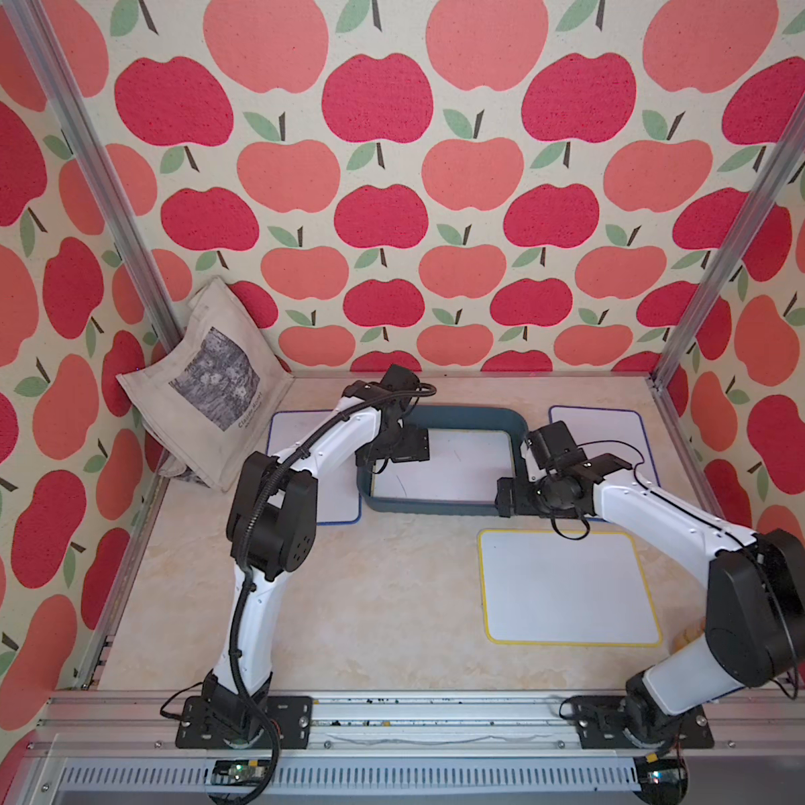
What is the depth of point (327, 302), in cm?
112.6
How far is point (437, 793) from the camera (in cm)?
70.8
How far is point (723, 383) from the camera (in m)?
1.035
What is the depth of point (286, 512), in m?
0.560
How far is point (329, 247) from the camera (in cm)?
101.6
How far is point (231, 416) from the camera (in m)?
1.039
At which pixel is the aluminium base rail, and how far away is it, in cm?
(400, 750), 73.8 cm
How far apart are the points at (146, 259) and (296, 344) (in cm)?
36.0
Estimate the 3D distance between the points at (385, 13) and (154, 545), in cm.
98.8
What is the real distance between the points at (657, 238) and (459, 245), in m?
0.401
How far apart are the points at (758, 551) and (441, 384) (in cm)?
80.5
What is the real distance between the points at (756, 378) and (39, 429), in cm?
124.9
